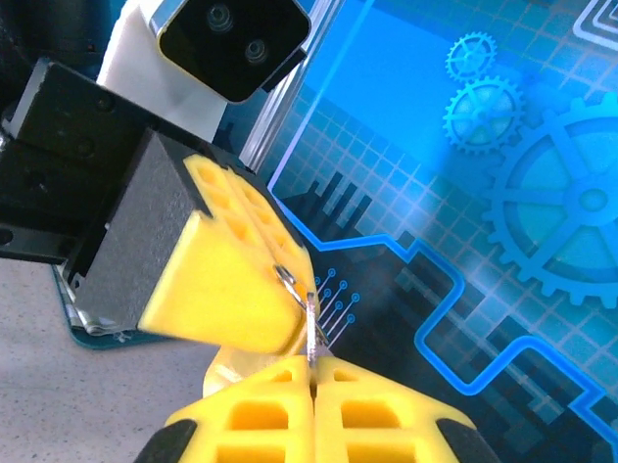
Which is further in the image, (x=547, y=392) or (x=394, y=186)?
(x=394, y=186)

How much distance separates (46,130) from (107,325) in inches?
20.05

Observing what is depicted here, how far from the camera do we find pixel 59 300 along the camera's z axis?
1.801 feet

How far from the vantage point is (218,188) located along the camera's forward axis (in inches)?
4.59

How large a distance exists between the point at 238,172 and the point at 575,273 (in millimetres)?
564

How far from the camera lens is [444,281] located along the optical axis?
0.646m

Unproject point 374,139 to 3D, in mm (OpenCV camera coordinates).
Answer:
(127, -178, 744)

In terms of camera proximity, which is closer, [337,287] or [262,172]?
[337,287]

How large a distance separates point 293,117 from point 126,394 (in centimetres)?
64.2

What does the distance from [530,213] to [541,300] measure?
0.129 metres

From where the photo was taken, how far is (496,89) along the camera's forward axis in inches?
24.01

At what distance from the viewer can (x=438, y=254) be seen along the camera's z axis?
654 millimetres

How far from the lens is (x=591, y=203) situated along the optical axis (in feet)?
1.725

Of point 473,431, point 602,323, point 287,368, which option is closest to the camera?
point 473,431

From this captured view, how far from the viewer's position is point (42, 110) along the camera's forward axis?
10.5 centimetres

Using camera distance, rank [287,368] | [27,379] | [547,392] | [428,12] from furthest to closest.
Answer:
1. [428,12]
2. [547,392]
3. [27,379]
4. [287,368]

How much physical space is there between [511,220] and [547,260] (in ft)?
0.253

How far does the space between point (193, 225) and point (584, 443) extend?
0.648 m

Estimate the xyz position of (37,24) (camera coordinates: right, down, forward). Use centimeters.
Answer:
(-10.8, -8.2, 15.2)

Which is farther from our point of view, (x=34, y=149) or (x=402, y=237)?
(x=402, y=237)

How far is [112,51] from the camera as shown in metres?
0.130

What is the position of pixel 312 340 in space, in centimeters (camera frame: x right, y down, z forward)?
(0.1, 2.4, 8.6)

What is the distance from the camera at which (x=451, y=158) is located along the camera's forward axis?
0.649 meters
